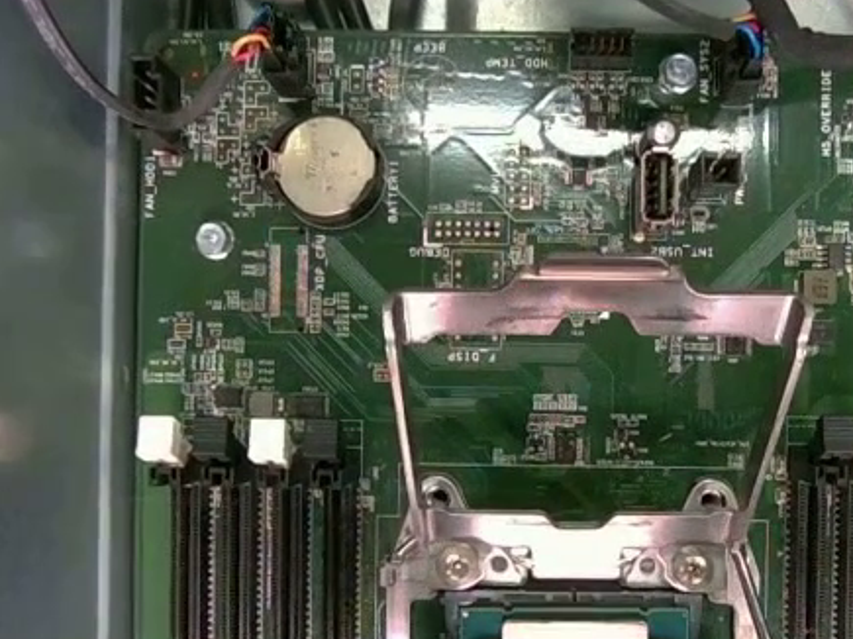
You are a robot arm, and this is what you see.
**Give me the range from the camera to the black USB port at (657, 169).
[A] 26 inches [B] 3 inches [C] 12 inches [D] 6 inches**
[D]

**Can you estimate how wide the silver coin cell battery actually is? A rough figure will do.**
1 inch

